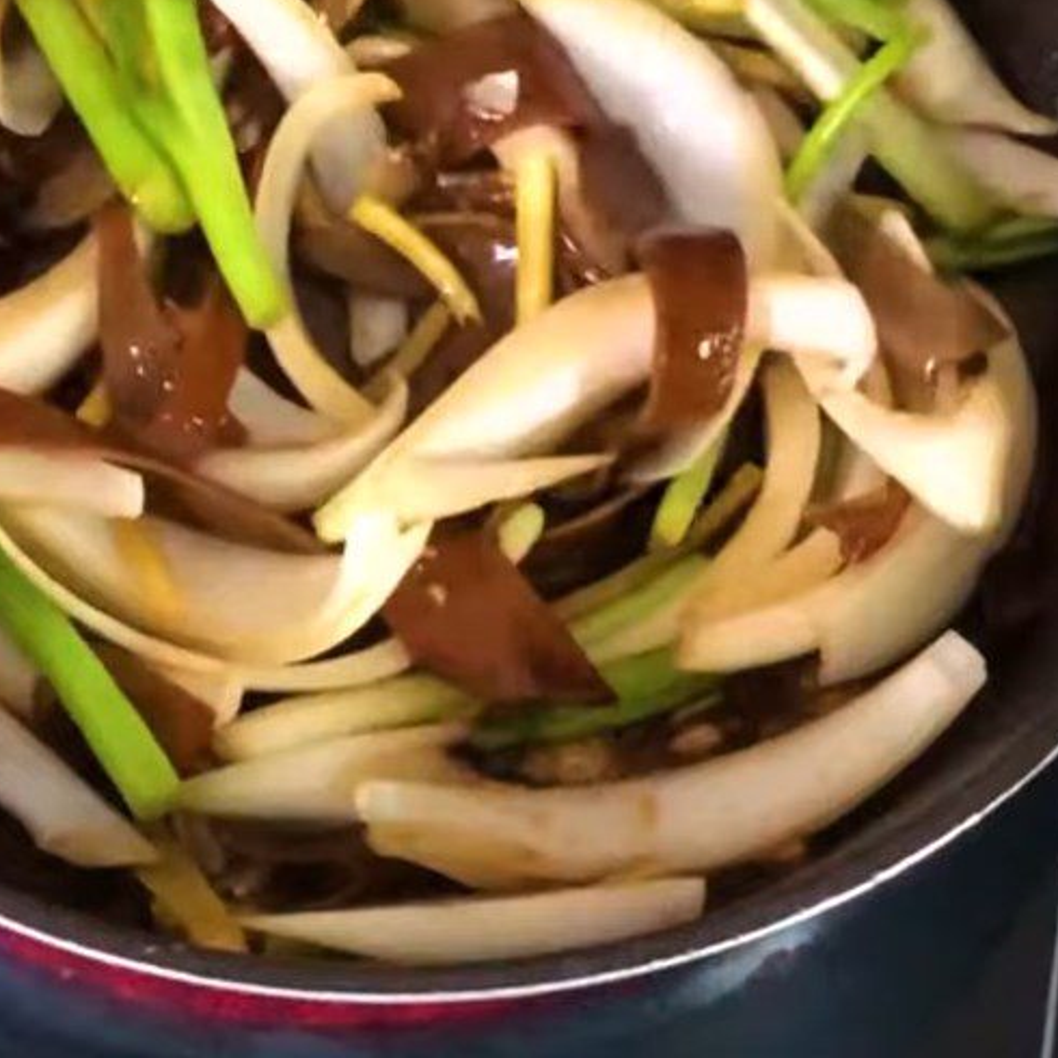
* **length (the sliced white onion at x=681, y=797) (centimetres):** 7.9
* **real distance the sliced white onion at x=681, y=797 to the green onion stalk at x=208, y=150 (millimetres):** 108
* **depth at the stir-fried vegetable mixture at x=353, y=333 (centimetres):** 55.1
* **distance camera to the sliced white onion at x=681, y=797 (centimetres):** 50.4
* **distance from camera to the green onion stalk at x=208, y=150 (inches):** 21.2
